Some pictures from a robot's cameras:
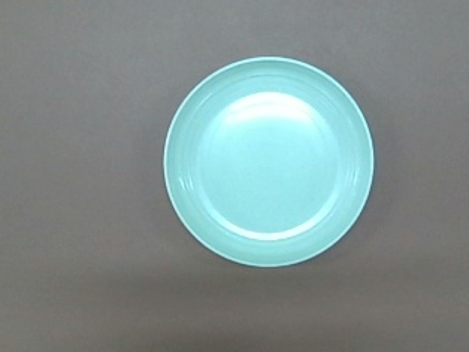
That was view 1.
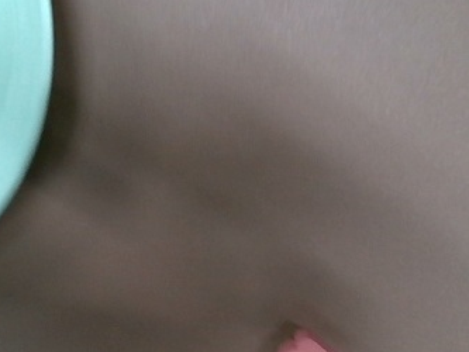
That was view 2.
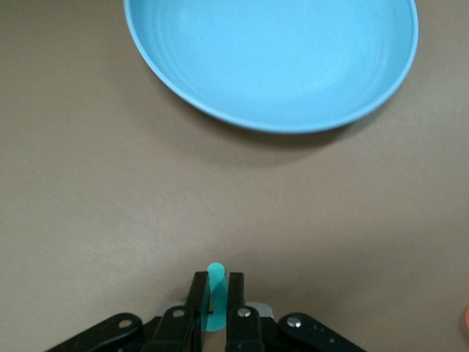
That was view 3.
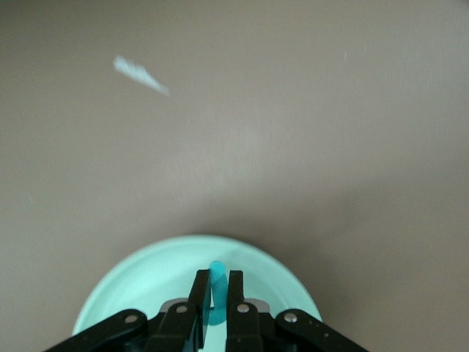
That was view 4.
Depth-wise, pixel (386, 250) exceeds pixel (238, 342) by 154mm.
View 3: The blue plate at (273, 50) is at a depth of 218mm.
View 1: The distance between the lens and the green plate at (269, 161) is 568mm.
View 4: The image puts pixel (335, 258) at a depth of 243mm.
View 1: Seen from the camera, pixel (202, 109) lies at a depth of 559mm.
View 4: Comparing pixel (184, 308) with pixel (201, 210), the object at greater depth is pixel (201, 210).
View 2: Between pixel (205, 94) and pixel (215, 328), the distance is 99mm.
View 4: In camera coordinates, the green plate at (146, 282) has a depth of 231mm.
